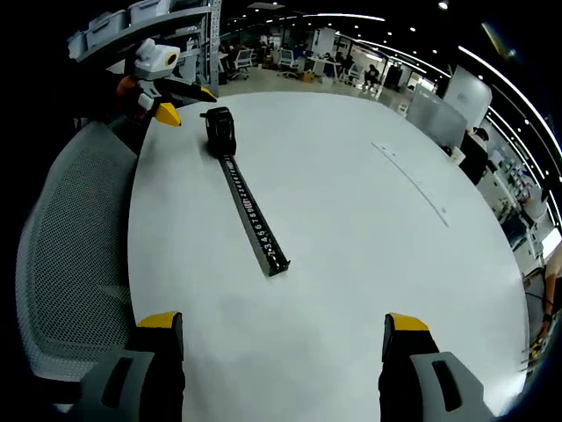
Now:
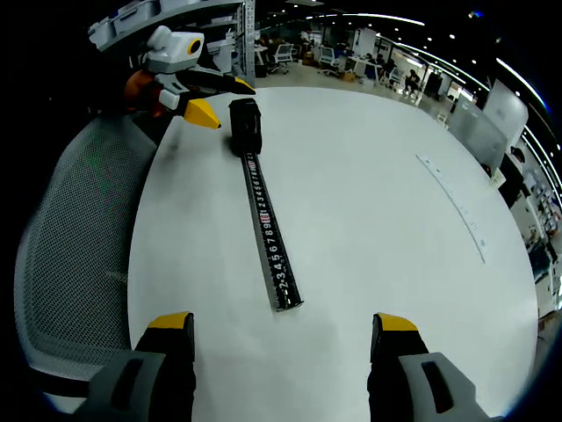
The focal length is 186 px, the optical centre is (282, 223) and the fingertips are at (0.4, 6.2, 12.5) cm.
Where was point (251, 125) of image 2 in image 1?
[227, 131]
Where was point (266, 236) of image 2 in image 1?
[255, 226]
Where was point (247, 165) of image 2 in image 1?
[225, 165]
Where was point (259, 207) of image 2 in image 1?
[242, 197]
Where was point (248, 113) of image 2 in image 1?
[223, 120]
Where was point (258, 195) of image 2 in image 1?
[239, 187]
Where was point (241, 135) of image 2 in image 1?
[218, 140]
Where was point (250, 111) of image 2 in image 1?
[225, 118]
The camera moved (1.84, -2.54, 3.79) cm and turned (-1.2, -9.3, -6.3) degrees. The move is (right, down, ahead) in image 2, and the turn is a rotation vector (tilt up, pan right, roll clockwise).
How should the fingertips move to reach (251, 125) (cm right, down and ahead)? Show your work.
In image 1: (227, 131)
Lens distortion: too large to triangulate
Depth by eye ~ 25.6 cm
Right of the camera ~ -4.8 cm
Down from the camera ~ -15.2 cm
From the fingertips = (right, down, depth) - fingertips = (-4.8, -15.2, 25.6) - (0.4, 6.2, 12.5) = (-5.2, -21.4, 13.1) cm
Would closing now pinch that exact spot? no
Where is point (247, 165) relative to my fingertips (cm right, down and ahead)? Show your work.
In image 1: (225, 165)
Lens distortion: small
Without the rotation = (225, 165) rotated by (1.2, 9.3, 6.3) degrees = (263, 159)
Parallax in x = 263 - 247 = 16 px
Pixels from centre = 263 - 282 = -19 px
Depth = (focal length * move right - pixels from centre * move ahead) / parallax = (186 * 1.84 - (-19) * 3.79) / 16 = (342.24 - (-72.01)) / 16 = 414.25 / 16 = 25.9 cm
Right of the camera ~ -5.2 cm
Down from the camera ~ -8.4 cm
From the fingertips = (right, down, depth) - fingertips = (-5.2, -8.4, 25.9) - (0.4, 6.2, 12.5) = (-5.6, -14.6, 13.4) cm
Would closing now pinch that exact spot? no
